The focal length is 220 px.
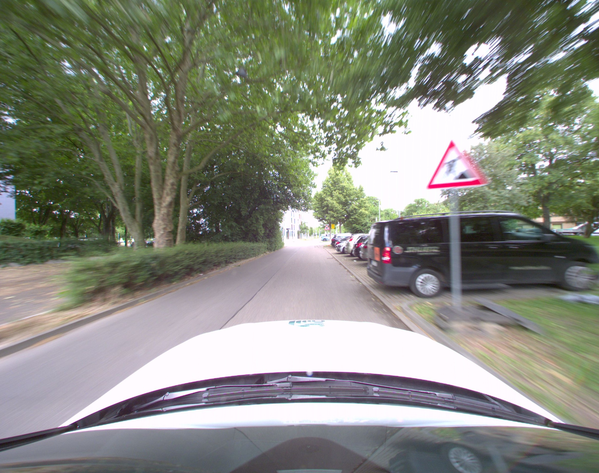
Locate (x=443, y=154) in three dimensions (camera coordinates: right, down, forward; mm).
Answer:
(2046, -1162, 3275)

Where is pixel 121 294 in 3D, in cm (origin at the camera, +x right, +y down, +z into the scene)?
(-430, 139, 530)

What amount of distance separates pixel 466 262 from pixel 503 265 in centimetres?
77

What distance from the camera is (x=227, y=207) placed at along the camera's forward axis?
15878mm

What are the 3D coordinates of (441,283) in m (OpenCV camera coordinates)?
(3.25, 1.11, 5.27)

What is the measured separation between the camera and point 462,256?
196 inches

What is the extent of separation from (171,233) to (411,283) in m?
9.26

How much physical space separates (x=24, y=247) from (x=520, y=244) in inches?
862

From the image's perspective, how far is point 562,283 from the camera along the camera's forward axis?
16.4 feet

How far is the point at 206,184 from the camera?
1423cm

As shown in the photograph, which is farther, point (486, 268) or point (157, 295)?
point (157, 295)

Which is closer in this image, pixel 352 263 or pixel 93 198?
pixel 352 263

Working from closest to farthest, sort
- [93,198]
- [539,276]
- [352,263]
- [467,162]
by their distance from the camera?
[467,162] → [539,276] → [352,263] → [93,198]

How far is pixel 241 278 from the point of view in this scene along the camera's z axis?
8.15 meters

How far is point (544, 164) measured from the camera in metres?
24.4

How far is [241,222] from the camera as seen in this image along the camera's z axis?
17.2m

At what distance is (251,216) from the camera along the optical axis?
19.2m

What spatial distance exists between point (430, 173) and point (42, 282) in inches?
472

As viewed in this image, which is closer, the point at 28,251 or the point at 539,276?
the point at 539,276

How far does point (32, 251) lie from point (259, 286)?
15491mm

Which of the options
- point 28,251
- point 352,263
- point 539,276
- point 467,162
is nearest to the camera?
point 467,162

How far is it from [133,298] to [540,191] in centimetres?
3320

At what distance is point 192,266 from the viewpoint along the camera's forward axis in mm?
8025
